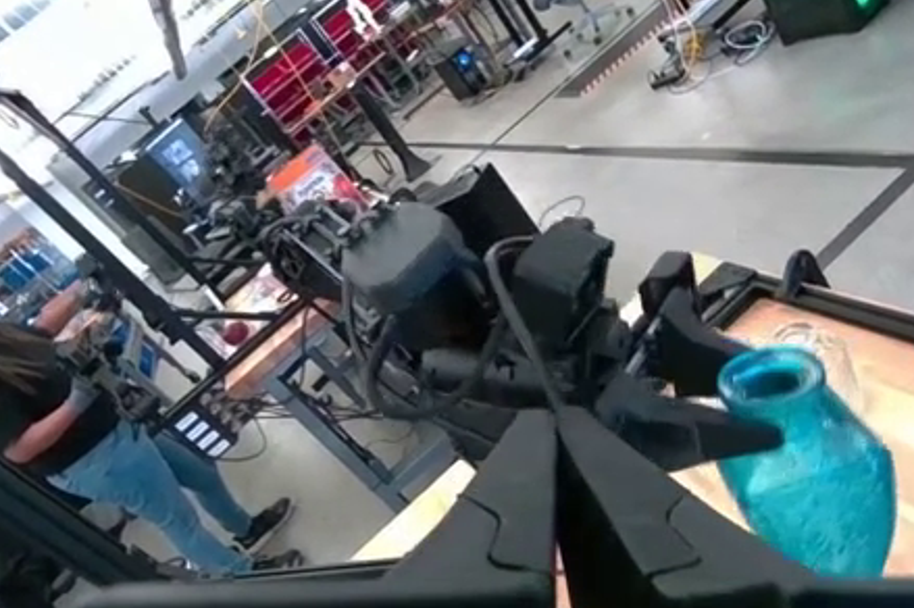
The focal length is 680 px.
Input: If I want the jaws centered on the vase at (808, 488) vertically in the wrist view, how far up or down do I go in millimetres?
Output: 117 mm down.
Input: What is the distance between the camera and the vase at (808, 488) in millimetres?
Output: 302 mm.
Input: Give the lateral move that would center the gripper on the vase at (808, 488). Measure in millimetres.
Output: 136 mm to the right.
